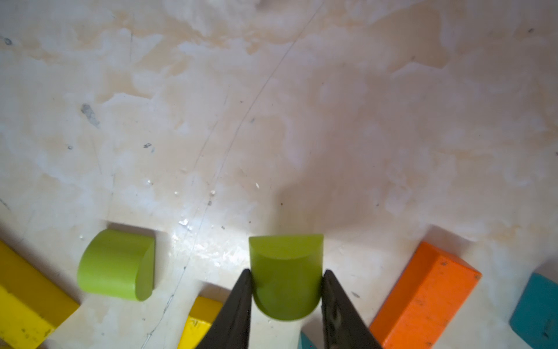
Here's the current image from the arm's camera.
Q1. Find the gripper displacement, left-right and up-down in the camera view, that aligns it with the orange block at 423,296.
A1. right by 0.083 m, then down by 0.022 m

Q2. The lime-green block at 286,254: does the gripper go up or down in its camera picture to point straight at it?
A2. up

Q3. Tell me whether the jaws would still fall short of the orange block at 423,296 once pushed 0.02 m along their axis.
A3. no

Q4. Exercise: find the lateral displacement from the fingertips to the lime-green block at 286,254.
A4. right by 0.003 m

